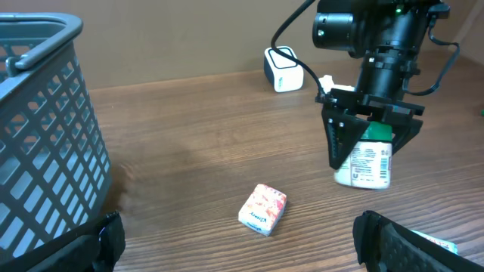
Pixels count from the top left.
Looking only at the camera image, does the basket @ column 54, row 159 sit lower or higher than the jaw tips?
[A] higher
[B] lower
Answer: A
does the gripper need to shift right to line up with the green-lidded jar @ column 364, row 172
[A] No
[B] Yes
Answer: B
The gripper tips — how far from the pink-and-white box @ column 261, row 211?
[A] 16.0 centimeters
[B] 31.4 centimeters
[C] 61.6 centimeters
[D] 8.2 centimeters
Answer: B
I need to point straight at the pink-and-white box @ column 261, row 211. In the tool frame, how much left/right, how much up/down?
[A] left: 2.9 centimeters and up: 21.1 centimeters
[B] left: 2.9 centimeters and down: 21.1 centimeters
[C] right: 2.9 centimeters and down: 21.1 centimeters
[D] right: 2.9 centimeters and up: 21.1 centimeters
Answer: C
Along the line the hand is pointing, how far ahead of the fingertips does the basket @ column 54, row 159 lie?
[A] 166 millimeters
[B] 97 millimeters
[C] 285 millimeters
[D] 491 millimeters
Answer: A
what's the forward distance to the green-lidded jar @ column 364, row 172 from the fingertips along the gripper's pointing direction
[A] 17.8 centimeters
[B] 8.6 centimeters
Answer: A
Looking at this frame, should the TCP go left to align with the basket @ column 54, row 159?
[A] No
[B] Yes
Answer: B
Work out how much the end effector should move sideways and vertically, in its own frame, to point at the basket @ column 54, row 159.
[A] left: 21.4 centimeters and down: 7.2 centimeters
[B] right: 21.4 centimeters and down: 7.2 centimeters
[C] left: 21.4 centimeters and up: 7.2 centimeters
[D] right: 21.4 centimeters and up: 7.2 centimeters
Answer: A
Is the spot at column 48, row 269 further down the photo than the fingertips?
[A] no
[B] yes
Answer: B
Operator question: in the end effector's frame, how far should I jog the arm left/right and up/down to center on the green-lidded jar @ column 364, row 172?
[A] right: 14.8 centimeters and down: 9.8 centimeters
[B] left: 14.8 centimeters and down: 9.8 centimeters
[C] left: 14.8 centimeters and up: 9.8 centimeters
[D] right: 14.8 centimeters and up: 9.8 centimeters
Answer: A
